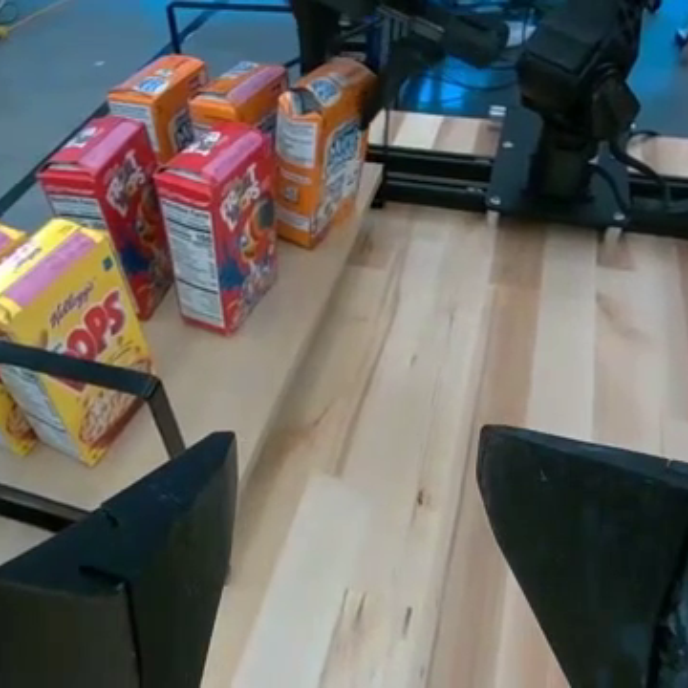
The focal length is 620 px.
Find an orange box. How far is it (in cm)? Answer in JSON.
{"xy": [320, 134], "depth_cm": 41.4}
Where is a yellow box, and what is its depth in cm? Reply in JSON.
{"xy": [48, 302], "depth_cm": 30.1}
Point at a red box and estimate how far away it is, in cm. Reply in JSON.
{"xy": [94, 178], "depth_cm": 37.3}
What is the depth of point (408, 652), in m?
0.33
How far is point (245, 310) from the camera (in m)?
0.45
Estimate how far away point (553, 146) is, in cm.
54.7
